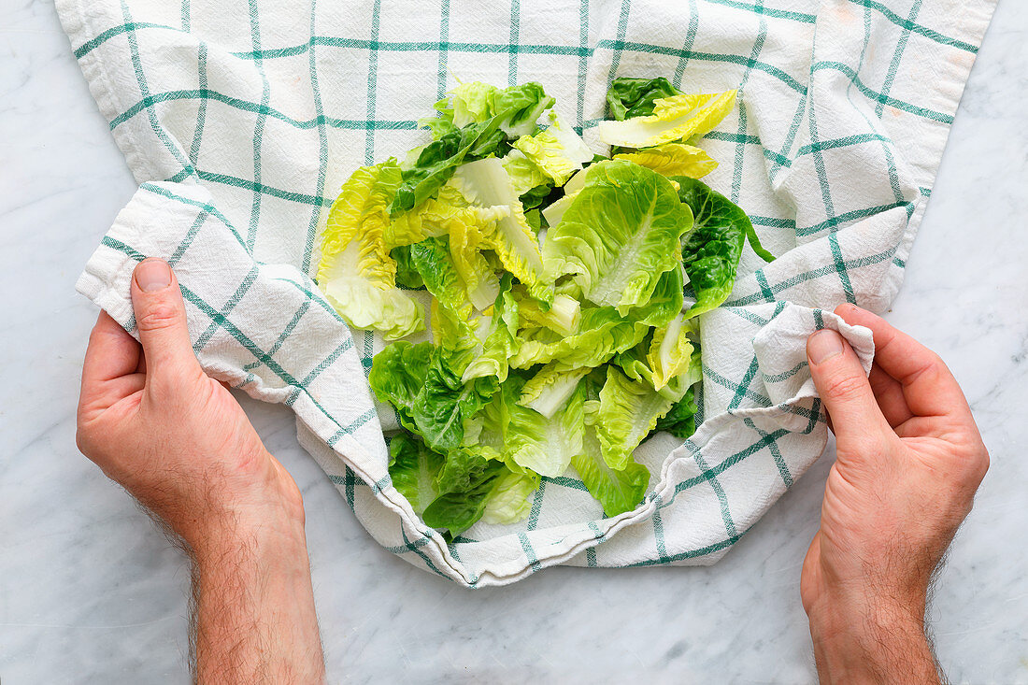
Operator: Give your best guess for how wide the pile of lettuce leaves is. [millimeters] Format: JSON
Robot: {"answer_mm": 282}
